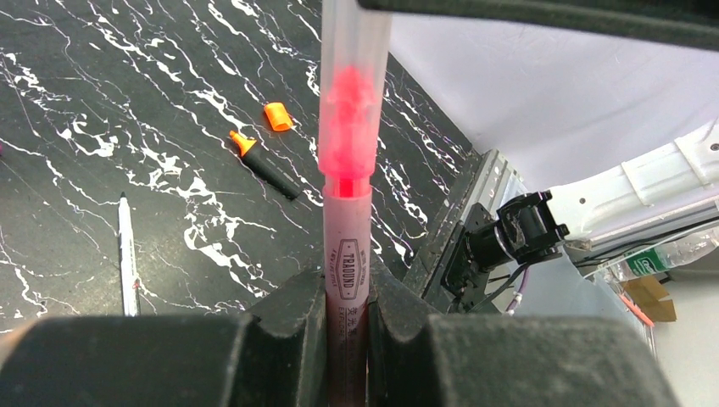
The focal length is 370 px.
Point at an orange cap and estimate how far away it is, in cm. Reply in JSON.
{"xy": [281, 122], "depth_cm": 44.0}
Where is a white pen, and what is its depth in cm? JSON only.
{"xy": [128, 270], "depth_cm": 28.8}
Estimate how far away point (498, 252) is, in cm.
51.8
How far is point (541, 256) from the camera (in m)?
0.478
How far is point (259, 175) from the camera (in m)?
0.404
